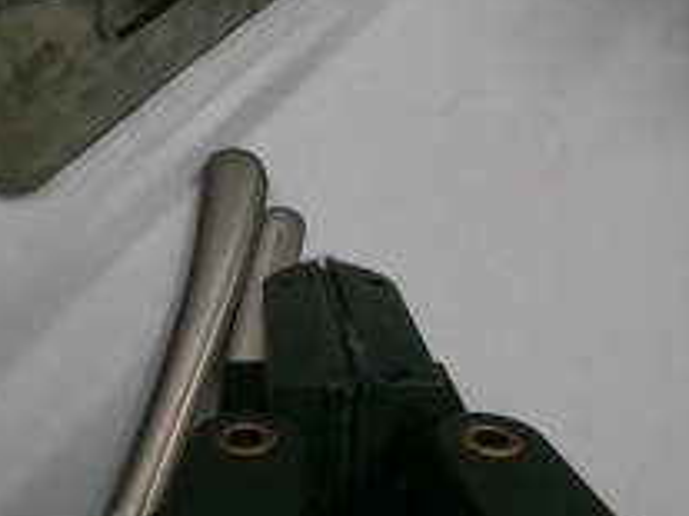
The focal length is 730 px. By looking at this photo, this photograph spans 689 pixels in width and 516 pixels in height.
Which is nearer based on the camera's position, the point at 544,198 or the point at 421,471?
the point at 421,471

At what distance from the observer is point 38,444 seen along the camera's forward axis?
148mm

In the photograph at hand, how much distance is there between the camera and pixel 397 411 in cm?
7.4

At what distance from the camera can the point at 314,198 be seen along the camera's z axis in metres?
0.208

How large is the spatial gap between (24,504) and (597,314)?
6.03 inches

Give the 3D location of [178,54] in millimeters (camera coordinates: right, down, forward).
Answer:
(-51, -61, 215)

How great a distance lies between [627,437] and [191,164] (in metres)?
0.135

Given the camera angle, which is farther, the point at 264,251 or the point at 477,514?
the point at 264,251

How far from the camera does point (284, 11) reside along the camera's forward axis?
25.6 cm

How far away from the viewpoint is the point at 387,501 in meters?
0.076

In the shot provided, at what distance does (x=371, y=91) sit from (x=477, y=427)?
18.4 centimetres

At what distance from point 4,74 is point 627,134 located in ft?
0.649

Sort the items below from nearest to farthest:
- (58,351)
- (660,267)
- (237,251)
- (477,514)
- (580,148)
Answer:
(477,514) → (58,351) → (237,251) → (660,267) → (580,148)

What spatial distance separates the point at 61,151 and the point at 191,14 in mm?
57

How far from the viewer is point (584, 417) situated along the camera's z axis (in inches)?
7.29

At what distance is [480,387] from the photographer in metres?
0.183

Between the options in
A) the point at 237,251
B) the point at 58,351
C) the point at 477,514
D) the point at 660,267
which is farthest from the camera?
the point at 660,267

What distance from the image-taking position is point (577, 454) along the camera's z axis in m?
0.178

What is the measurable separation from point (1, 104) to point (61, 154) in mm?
30

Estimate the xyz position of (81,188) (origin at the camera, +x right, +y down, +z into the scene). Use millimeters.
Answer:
(-72, -19, 191)

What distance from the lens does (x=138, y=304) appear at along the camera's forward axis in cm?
17.4

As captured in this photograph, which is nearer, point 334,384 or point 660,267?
point 334,384

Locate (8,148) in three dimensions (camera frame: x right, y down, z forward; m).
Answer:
(-0.083, -0.027, 0.169)
